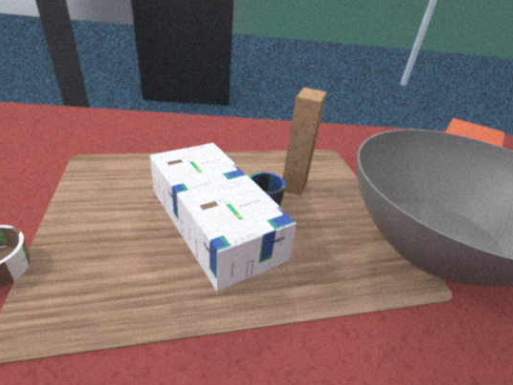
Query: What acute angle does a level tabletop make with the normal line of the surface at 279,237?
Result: approximately 0 degrees
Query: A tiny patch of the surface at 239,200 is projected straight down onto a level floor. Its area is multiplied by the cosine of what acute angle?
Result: approximately 0 degrees
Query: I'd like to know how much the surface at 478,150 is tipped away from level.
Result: approximately 75 degrees
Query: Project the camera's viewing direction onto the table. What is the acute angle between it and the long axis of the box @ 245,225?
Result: approximately 36 degrees
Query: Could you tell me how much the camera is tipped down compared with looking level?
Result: approximately 35 degrees
